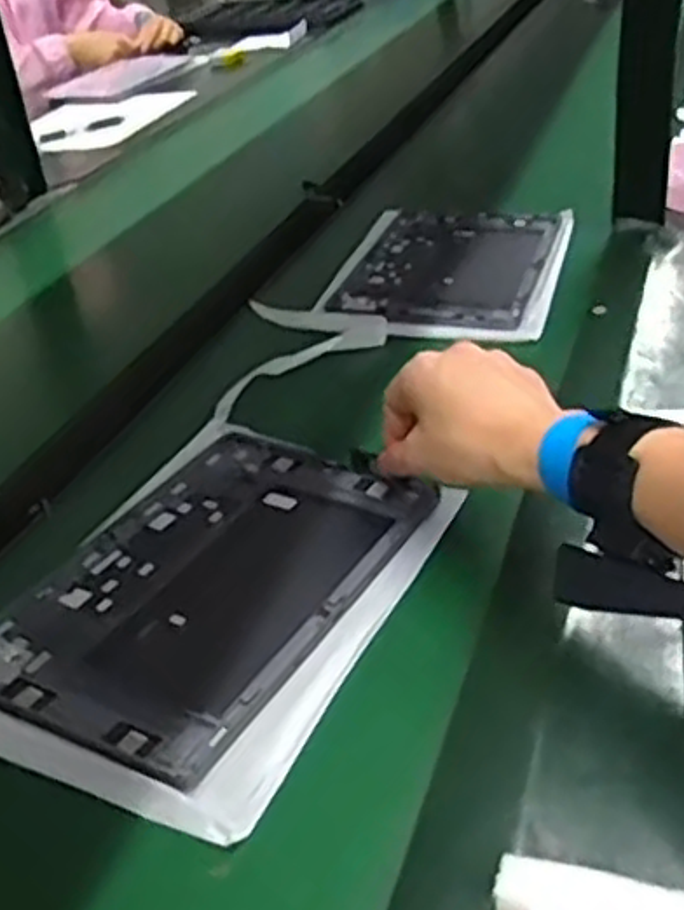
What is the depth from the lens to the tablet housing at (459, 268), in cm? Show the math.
Opposite edges: (332, 279), (558, 281)
Physical size across the view ≈ 21.0 cm
Size in pixels = √((558 − 332)² + (281 − 279)²) = 226 px
Focal length ≈ 1020 px
Distance from the camera = focal length × physical size / size in pixels = 1020 × 21.0 / 226 = 94.8 cm
